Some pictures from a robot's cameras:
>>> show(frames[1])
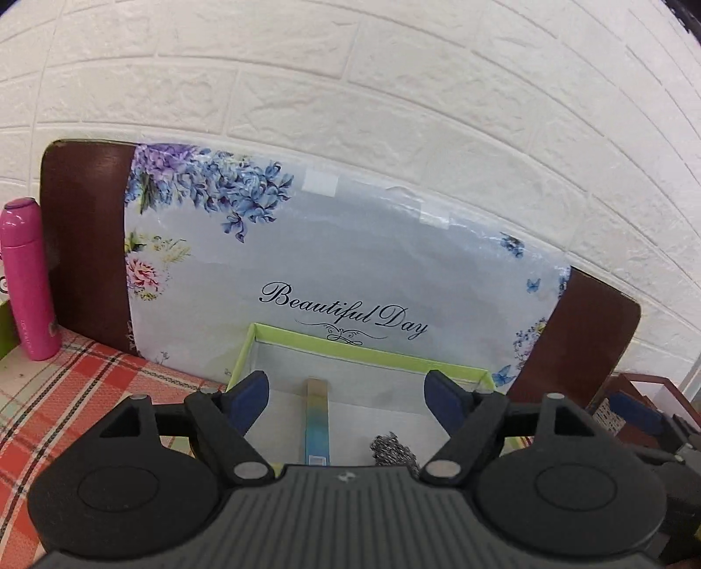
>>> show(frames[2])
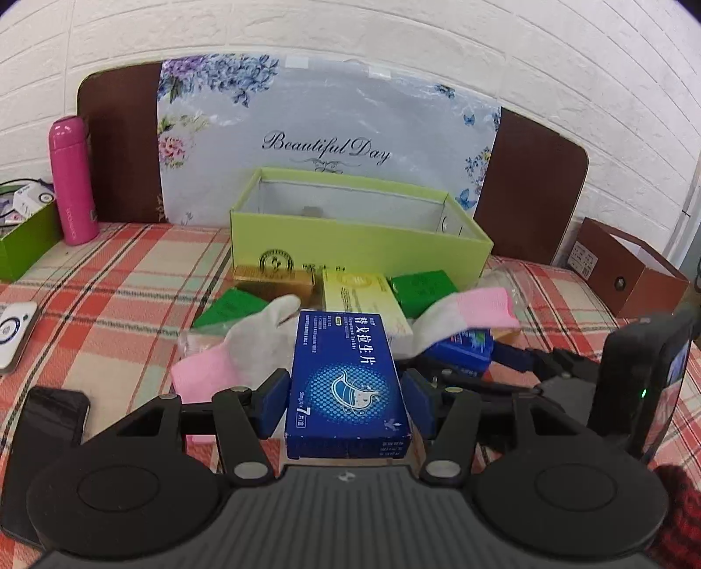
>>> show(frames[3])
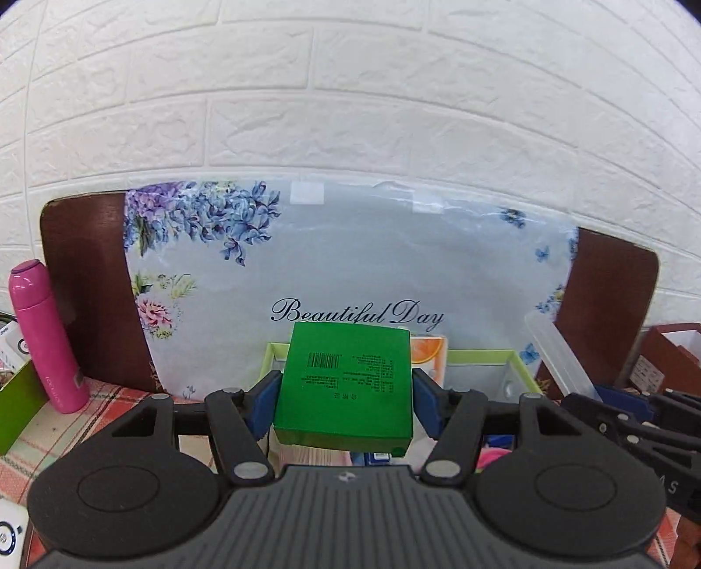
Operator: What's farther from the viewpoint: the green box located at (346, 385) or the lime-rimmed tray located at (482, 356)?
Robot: the lime-rimmed tray
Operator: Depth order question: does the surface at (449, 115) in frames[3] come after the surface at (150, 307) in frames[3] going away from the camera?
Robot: no
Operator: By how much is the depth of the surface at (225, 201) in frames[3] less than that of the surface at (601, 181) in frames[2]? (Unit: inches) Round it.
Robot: 8 inches
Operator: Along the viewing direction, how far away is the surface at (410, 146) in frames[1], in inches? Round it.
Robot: 11 inches
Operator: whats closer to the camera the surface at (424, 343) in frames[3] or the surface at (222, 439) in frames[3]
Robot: the surface at (222, 439) in frames[3]
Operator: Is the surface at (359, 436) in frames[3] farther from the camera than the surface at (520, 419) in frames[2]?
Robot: yes
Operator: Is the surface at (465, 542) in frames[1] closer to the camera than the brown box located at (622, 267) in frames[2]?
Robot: yes
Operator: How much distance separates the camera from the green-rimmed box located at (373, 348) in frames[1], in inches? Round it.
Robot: 14 inches
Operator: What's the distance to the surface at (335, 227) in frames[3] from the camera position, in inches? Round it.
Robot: 11 inches
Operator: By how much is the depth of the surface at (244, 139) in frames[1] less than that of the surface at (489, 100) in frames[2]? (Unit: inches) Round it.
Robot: 4 inches
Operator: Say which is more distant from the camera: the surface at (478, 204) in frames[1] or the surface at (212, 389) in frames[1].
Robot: the surface at (212, 389) in frames[1]
